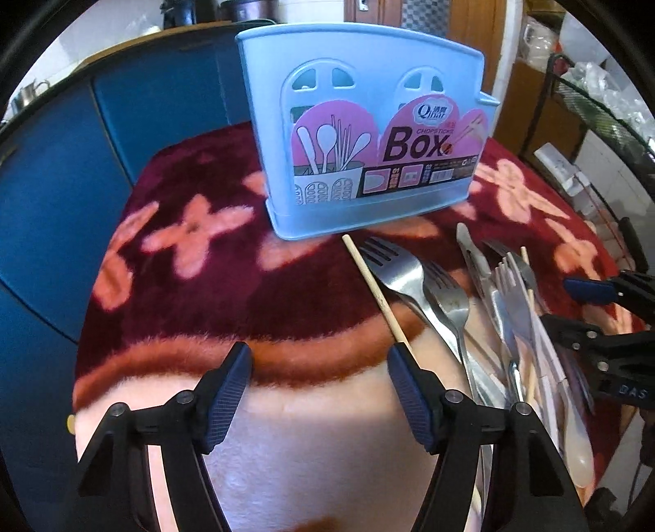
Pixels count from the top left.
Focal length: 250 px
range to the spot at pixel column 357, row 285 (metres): 0.15
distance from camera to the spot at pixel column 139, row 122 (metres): 0.40
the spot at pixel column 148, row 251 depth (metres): 0.18
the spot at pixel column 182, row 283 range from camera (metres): 0.16
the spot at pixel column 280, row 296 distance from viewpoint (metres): 0.15
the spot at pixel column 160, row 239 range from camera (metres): 0.19
